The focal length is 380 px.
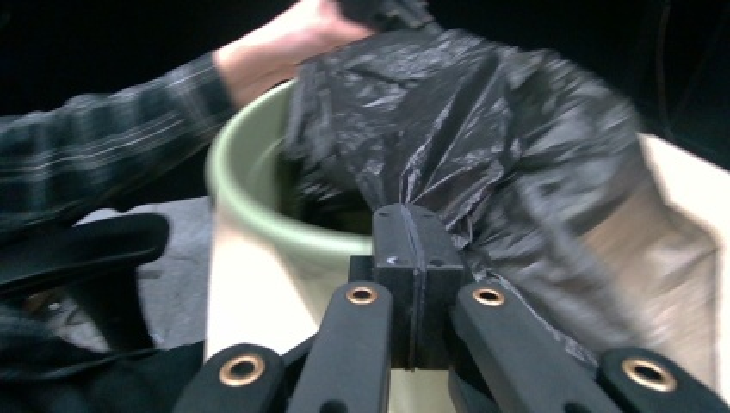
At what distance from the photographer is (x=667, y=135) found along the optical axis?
1.446m

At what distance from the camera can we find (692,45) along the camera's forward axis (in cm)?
127.0

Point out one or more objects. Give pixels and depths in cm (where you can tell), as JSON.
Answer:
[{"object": "plaid-sleeved forearm", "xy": [111, 129], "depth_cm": 35.8}, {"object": "bag", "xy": [481, 110]}]

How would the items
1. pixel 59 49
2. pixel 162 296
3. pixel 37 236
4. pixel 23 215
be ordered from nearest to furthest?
1. pixel 23 215
2. pixel 37 236
3. pixel 59 49
4. pixel 162 296

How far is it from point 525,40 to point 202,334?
1.465 meters

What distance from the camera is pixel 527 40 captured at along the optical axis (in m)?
1.301

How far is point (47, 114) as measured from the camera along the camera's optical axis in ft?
1.153

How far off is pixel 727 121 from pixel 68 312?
2.334 m

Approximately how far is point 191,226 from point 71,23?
2.733ft

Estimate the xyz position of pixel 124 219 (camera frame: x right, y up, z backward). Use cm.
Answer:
(-31.5, -1.7, -48.9)

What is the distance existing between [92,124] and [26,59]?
0.998m

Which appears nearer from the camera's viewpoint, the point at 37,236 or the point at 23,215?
the point at 23,215

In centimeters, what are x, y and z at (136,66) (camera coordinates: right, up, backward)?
(-66.3, 40.9, -108.3)

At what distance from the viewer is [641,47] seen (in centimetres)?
129.2

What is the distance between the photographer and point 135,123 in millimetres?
361

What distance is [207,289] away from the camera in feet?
4.306

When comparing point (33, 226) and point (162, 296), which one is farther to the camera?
point (162, 296)

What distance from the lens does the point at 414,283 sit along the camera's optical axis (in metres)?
0.083
